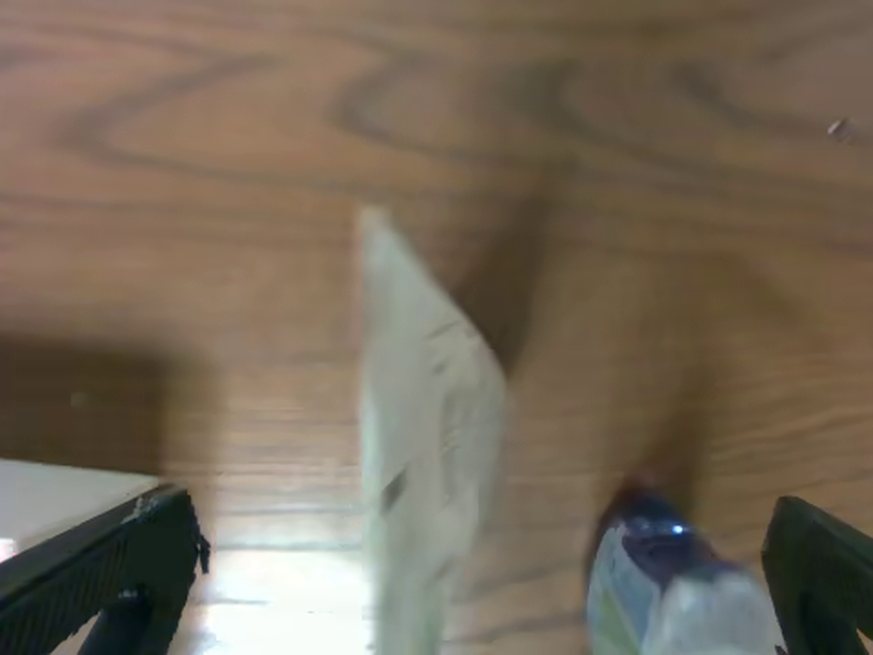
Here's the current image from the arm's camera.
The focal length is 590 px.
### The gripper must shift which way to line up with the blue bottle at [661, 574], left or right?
right

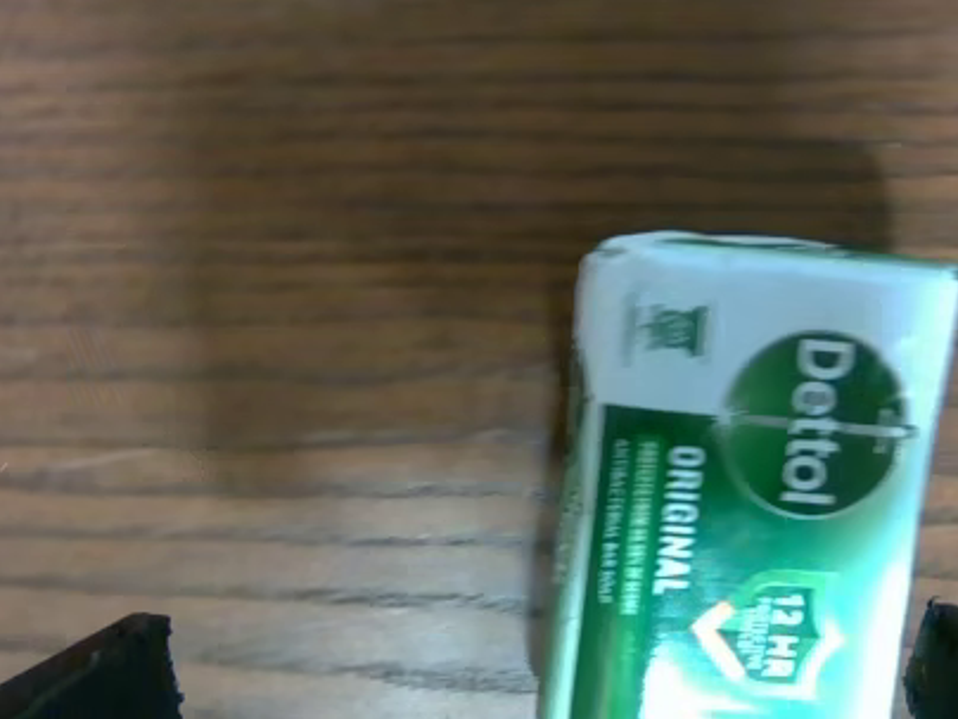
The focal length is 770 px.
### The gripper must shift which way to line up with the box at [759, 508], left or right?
right

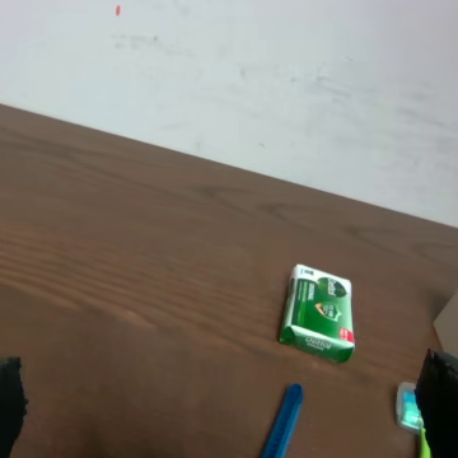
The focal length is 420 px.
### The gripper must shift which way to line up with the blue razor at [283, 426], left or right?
right

